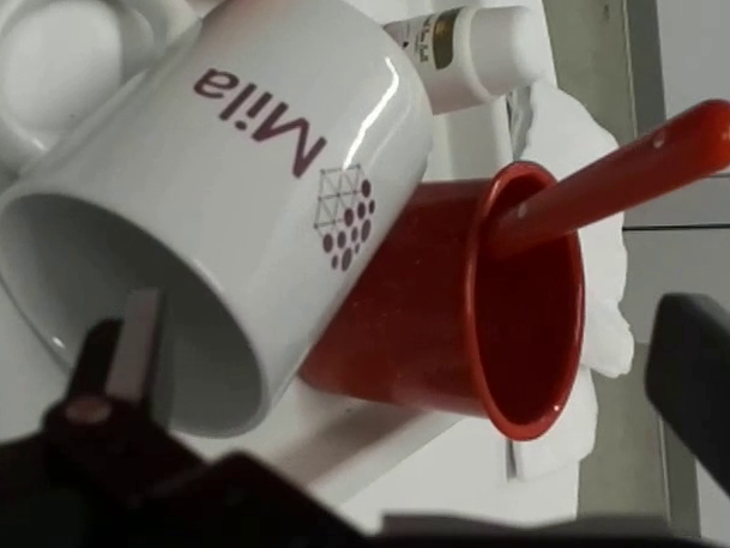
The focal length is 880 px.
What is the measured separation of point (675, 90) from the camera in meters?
3.022

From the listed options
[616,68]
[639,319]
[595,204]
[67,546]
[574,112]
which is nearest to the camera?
[67,546]

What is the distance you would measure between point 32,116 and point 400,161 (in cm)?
10.0

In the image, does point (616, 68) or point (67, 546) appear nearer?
point (67, 546)

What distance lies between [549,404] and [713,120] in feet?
0.435

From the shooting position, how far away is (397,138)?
22.3 centimetres

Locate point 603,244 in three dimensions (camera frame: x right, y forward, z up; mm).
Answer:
(134, 528, 18)

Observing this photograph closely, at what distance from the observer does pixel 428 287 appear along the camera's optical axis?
0.888 ft

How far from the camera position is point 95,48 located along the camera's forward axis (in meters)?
0.246

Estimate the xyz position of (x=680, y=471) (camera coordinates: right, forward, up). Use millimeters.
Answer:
(1029, 3148, -652)

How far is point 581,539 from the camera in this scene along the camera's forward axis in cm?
10.3

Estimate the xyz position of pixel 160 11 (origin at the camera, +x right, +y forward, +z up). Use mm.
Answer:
(-61, 252, 78)

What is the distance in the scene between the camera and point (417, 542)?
9.1 centimetres

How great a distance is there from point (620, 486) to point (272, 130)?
2.876 meters

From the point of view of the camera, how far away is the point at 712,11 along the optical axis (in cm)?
292.7

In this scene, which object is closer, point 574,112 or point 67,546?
point 67,546

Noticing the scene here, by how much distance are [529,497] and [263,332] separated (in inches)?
13.17

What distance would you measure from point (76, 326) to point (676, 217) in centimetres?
123.0

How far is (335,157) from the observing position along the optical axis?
0.202m

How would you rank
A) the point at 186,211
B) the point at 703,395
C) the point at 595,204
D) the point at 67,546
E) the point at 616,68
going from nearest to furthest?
the point at 67,546
the point at 703,395
the point at 186,211
the point at 595,204
the point at 616,68

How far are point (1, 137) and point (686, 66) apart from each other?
10.056 ft

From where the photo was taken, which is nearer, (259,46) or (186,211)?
(186,211)

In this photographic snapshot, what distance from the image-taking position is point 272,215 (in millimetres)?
186
